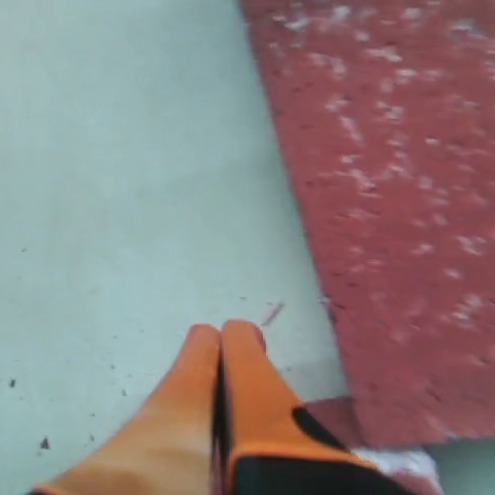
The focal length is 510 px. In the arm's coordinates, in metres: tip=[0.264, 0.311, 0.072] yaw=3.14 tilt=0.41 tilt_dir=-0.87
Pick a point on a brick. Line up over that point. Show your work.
Brick: pixel (413, 187)
Where the gripper would land: (276, 301)
Error right in the image ≈ 0.045 m
Error up in the image ≈ 0.043 m
Image right, in the arm's axes = (cos(yaw), sin(yaw)) = (cos(3.14), sin(3.14)) = (-1.000, 0.002)
Image up, in the arm's axes = (-sin(yaw), cos(yaw)) = (-0.002, -1.000)
Move = error right * image right + error up * image up = 0.045 * (-1.000, 0.002) + 0.043 * (-0.002, -1.000) = (-0.045, -0.043) m
Goal = tip + move = (0.264, 0.311) + (-0.045, -0.043) = (0.219, 0.268) m
Length of the move = sqrt((-0.045)^2 + (-0.043)^2) = 0.062 m
Lined up to begin with (within 0.02 m)? 0.062 >= 0.02, so no
